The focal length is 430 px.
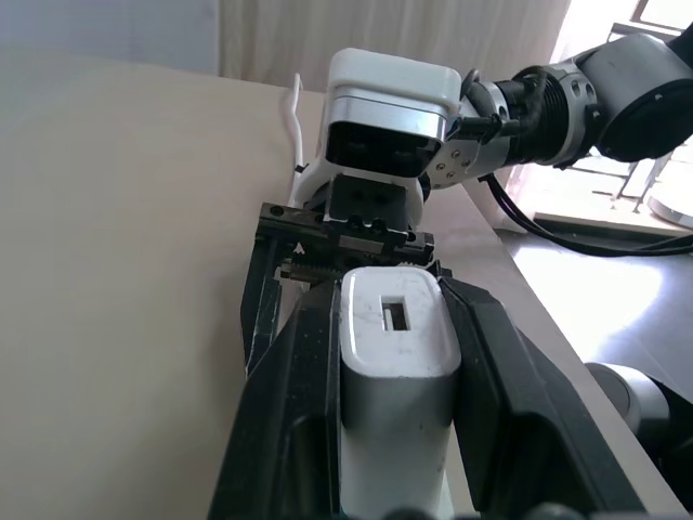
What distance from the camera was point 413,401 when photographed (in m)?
0.073

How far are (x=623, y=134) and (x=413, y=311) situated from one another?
0.864ft

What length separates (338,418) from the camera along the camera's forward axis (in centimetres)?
6.3

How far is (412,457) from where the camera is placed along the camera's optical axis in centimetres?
8.1

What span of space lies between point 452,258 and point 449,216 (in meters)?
0.063

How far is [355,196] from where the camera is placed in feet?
0.576

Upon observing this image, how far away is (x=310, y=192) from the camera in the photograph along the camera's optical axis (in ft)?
0.677

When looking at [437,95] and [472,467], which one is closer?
[472,467]

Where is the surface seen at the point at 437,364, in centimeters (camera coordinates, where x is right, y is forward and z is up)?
(1.6, 7.3, -1.8)

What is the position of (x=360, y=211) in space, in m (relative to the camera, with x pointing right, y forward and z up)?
(0.005, 0.172, 0.020)

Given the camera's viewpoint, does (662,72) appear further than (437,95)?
Yes

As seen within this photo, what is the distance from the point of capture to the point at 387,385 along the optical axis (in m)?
0.071

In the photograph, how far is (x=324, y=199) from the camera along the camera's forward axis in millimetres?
194

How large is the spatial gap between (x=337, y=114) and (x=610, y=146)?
22.5 cm

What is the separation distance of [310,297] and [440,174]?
0.681 ft

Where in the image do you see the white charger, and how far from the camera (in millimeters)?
(393, 325), 83 millimeters

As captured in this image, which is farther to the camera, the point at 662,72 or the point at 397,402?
the point at 662,72

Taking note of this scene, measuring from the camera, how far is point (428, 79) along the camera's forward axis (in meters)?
0.137
